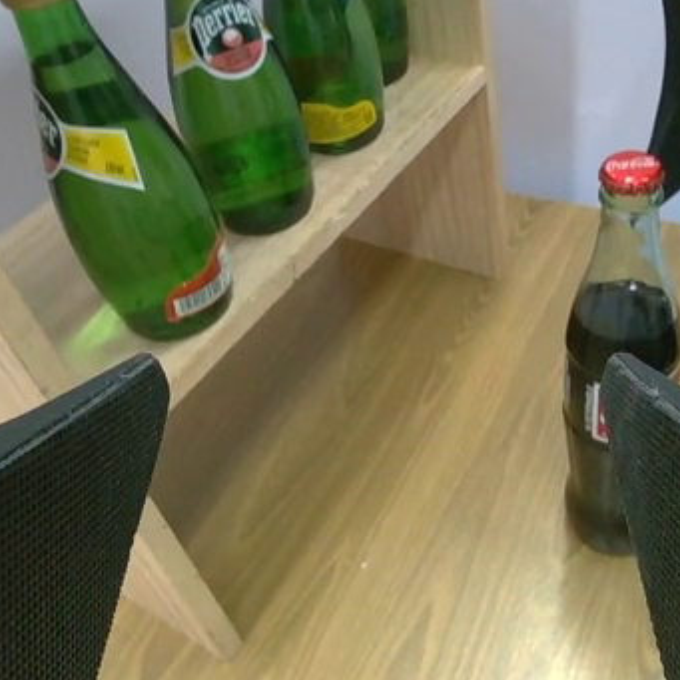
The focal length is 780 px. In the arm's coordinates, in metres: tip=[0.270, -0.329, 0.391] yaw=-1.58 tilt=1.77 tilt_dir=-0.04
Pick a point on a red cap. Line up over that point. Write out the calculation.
Red cap: pixel (631, 174)
Spot straight below the gripper: below the image
Offset right in the image ≈ 0.090 m
Offset up in the image ≈ 0.185 m
Image right, in the arm's axes = (cos(yaw), sin(yaw)) = (cos(-1.58), sin(-1.58)) = (-0.009, -1.000)
Image up, in the arm's axes = (-sin(yaw), cos(yaw)) = (1.000, -0.009)
Move = offset right × image right + offset up × image up = 0.090 × (-0.009, -1.000) + 0.185 × (1.000, -0.009) = (0.184, -0.092) m
Goal = tip + move = (0.270, -0.329) + (0.184, -0.092) = (0.454, -0.421) m
Distance to move = √(0.184² + (-0.092)²) = 0.206 m
Lined up to begin with (within 0.02 m)? 0.206 ≥ 0.02, so no
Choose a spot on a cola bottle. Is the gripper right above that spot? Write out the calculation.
Cola bottle: pixel (627, 310)
Spot straight below the gripper: below the image
Offset right in the image ≈ 0.089 m
Offset up in the image ≈ 0.181 m
Image right, in the arm's axes = (cos(yaw), sin(yaw)) = (cos(-1.58), sin(-1.58)) = (-0.009, -1.000)
Image up, in the arm's axes = (-sin(yaw), cos(yaw)) = (1.000, -0.009)
Move = offset right × image right + offset up × image up = 0.089 × (-0.009, -1.000) + 0.181 × (1.000, -0.009) = (0.180, -0.091) m
Goal = tip + move = (0.270, -0.329) + (0.180, -0.091) = (0.450, -0.420) m
Distance to move = √(0.180² + (-0.091)²) = 0.202 m
Lined up (within 0.02 m)? 0.202 ≥ 0.02, so no
